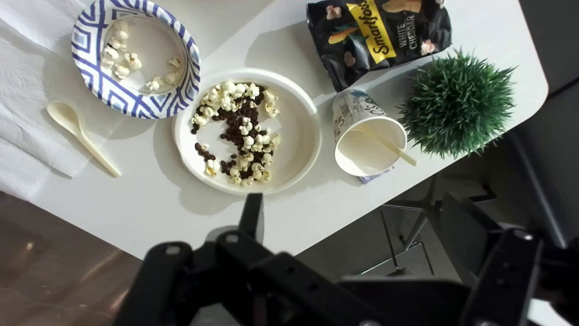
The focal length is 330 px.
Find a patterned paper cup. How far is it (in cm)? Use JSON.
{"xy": [348, 113], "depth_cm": 41.8}
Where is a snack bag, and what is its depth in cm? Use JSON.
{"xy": [376, 31], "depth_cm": 40.8}
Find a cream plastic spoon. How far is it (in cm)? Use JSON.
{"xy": [68, 118], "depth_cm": 47.5}
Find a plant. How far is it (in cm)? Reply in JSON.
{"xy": [459, 103], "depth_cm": 38.3}
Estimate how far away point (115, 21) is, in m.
0.401
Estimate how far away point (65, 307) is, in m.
1.905
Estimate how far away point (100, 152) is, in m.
0.512
